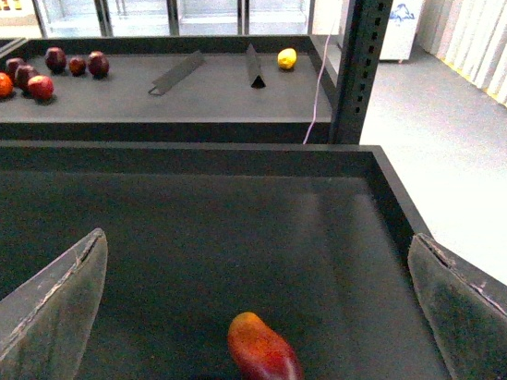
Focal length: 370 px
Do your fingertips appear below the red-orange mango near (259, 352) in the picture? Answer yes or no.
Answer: No.
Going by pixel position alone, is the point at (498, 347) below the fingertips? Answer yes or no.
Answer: Yes.
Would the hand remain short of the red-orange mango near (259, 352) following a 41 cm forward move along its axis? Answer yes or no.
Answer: no
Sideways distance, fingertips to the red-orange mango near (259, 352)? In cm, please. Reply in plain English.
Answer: The left/right displacement of the red-orange mango near (259, 352) relative to the tool tip is 2.9 cm right.
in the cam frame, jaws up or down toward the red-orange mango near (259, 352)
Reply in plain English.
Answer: From the wrist cam's viewpoint, getting the tool on the red-orange mango near (259, 352) means going down.
